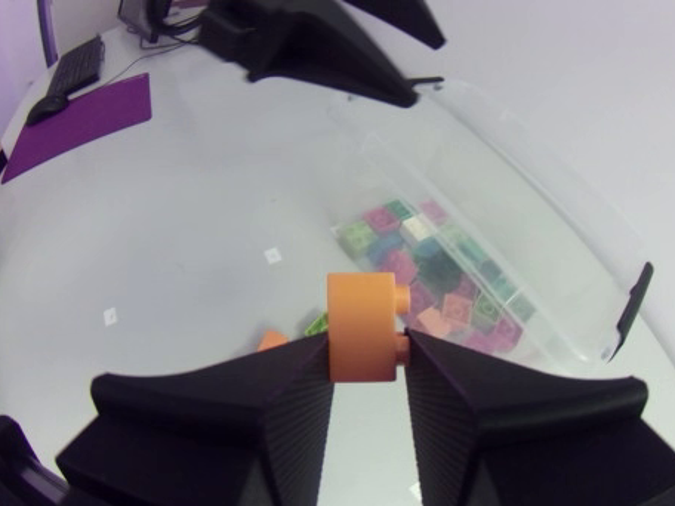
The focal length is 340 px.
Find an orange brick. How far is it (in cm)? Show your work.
Pixel: (363, 326)
Endpoints: (368, 272), (368, 382)
Size in the image = 382 - 272 = 110 px
Physical size ≈ 3.1 cm
Depth = focal length · physical size / size in the image = 340 · 3.1 / 110 = 9.6 cm
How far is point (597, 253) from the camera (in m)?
0.273
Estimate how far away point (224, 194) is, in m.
0.398
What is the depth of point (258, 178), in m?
0.427
